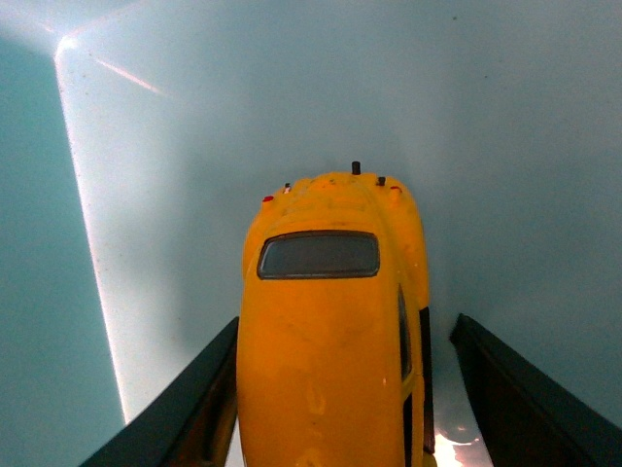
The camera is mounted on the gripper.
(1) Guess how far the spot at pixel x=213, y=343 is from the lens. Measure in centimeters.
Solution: Approximately 8.4 cm.
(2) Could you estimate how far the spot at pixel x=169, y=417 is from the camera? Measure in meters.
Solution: Approximately 0.065 m.
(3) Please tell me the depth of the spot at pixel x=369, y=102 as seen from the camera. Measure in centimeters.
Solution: Approximately 10.9 cm.
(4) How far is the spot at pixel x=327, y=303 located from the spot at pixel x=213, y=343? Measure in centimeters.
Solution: Approximately 2.8 cm.
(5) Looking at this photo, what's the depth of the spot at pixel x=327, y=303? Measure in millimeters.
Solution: Approximately 74 mm.
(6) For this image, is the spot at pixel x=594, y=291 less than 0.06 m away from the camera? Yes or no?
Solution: No.
